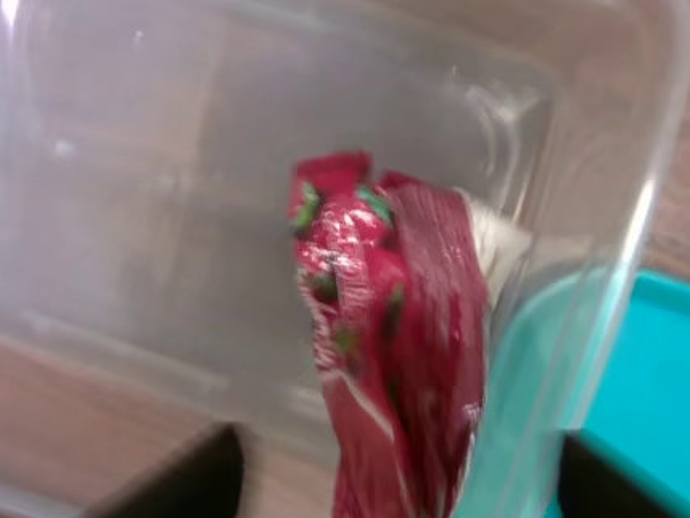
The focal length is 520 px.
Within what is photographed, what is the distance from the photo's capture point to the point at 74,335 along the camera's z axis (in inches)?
10.50

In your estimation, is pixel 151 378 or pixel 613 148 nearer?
pixel 613 148

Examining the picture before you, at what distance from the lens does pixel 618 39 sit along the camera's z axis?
0.207 metres

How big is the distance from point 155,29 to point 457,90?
13.7cm

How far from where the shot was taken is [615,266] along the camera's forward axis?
20.9 cm

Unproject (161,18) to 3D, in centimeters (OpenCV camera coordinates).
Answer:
(-8.0, -10.6, 24.1)

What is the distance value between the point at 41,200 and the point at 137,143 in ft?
0.185

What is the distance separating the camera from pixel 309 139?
0.235 meters

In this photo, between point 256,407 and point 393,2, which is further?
point 256,407

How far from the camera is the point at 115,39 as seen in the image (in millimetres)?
247

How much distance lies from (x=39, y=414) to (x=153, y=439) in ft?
0.200

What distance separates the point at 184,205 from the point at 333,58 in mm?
95

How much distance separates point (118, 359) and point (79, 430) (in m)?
0.045

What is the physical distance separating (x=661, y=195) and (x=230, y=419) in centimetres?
22.1

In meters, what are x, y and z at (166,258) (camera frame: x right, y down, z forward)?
(-0.083, 0.000, 0.255)

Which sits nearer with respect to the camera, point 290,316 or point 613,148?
point 613,148

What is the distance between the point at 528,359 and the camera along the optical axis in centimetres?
22.3

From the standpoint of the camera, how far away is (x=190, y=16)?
238 millimetres

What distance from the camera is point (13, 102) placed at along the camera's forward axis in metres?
0.260

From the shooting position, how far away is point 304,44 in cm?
23.0

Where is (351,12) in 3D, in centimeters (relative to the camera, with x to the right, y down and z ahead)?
(0.3, -10.5, 22.5)
